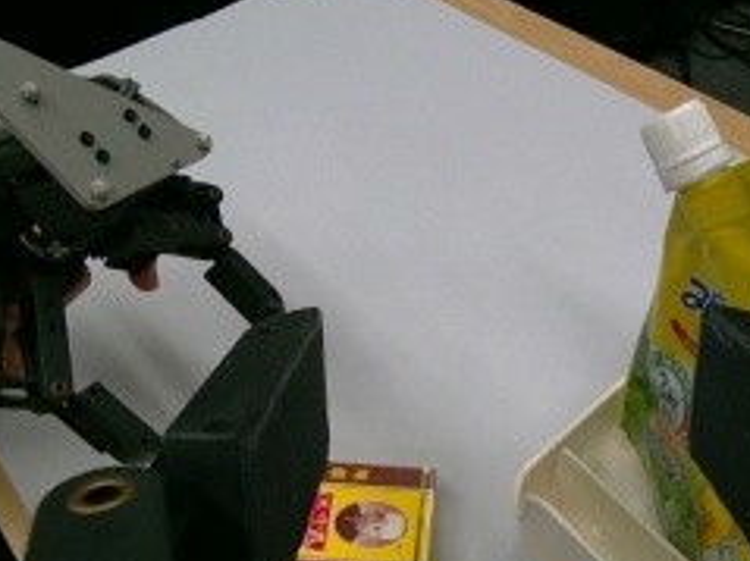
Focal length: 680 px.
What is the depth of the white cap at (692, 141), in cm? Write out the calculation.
Actual size ≈ 1.9 cm
Edge pixels: (652, 161), (717, 129)
Size in the image = √((717 - 652)² + (161 - 129)²) = 72 px
Depth = focal length · actual size / size in the image = 680 · 1.9 / 72 = 17.9 cm
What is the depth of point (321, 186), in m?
0.49
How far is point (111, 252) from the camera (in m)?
0.28
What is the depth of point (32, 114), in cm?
21.4
